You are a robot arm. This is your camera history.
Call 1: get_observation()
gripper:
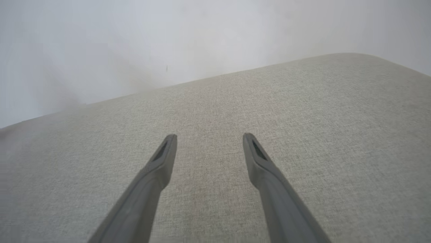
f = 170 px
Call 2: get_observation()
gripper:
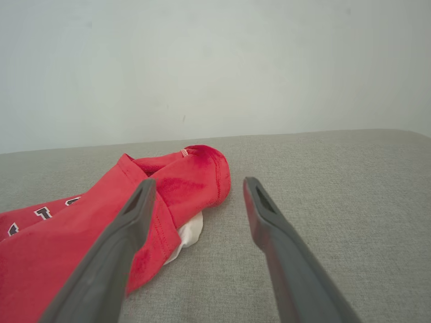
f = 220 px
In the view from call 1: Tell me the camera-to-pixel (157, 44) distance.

466mm

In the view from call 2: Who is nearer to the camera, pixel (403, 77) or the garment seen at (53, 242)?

the garment seen at (53, 242)

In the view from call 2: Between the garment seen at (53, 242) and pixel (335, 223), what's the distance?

265mm

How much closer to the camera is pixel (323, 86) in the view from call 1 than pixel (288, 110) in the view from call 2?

328mm

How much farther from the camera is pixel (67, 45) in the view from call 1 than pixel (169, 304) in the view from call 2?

285mm

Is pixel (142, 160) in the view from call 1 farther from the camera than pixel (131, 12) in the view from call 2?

no

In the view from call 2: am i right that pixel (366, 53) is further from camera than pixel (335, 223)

yes

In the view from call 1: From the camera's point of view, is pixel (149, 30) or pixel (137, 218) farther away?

pixel (149, 30)

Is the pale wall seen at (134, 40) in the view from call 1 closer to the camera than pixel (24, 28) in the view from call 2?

yes

